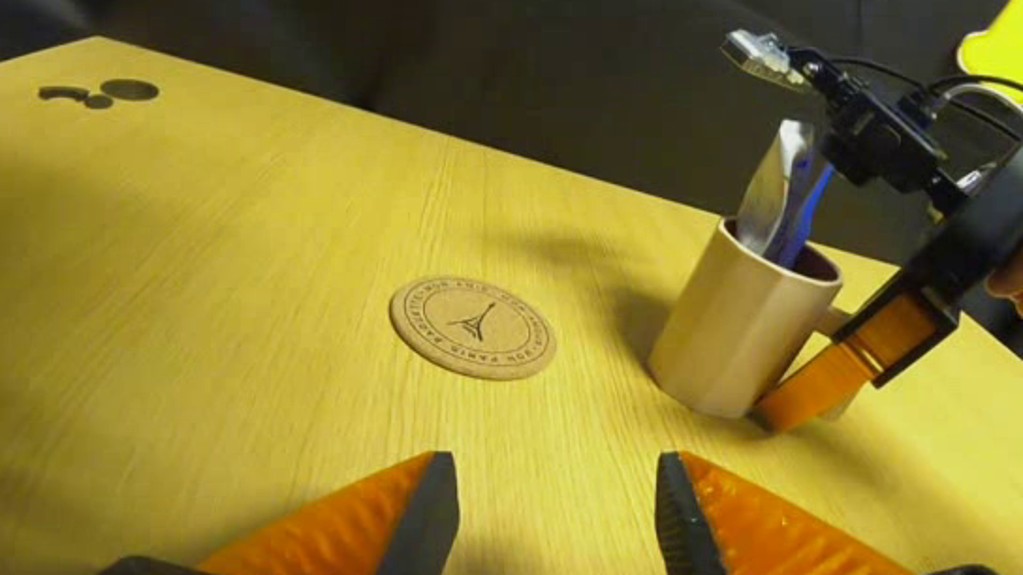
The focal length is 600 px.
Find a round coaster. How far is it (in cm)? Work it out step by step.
Location: (471, 327)
Edges: (390, 309), (555, 347)
Size in the image = sqrt((555 - 390)^2 + (347 - 309)^2) = 169 px
Actual size ≈ 8.9 cm
Distance = focal length * actual size / size in the image = 600 * 8.9 / 169 = 31.6 cm
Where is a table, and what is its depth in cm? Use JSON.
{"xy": [83, 295], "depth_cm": 19.3}
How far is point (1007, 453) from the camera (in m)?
0.351
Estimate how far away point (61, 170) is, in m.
0.259
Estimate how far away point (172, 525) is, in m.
0.127
